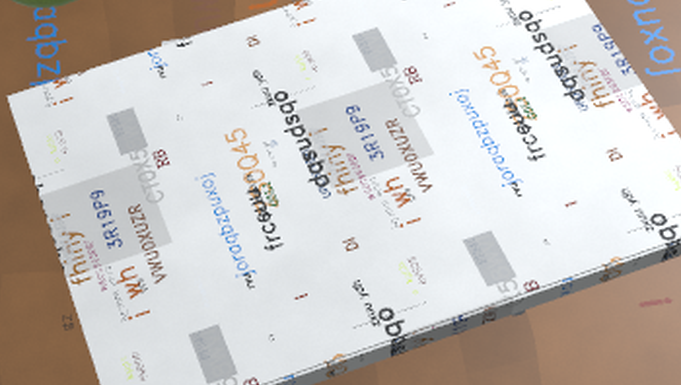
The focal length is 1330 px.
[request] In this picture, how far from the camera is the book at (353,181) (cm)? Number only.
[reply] 50.3
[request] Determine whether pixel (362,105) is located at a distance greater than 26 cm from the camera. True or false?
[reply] true
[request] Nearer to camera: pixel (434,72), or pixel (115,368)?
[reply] pixel (115,368)
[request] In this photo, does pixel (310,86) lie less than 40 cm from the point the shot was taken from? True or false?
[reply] false
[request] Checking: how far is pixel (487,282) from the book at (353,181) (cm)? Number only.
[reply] 6.4
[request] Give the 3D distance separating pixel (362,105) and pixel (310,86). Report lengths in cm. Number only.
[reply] 2.3
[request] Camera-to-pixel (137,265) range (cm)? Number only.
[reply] 48.3
